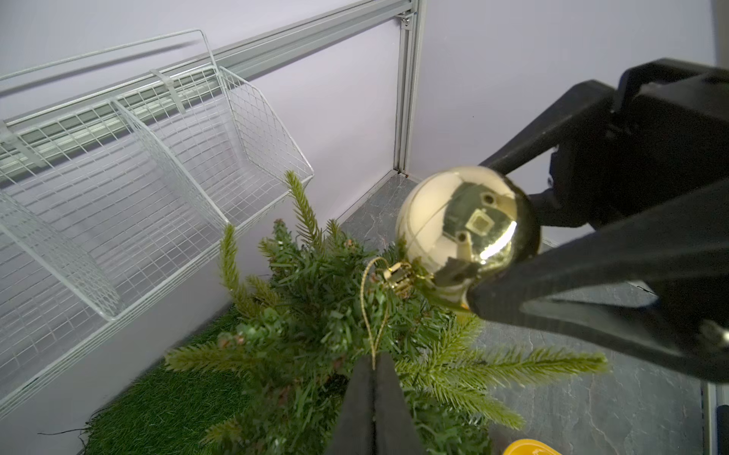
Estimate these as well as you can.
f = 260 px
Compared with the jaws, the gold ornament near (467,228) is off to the right.
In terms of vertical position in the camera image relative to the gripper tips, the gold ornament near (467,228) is further up.
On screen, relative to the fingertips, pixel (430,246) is higher.
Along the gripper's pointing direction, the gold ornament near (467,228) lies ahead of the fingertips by 1.4 centimetres.
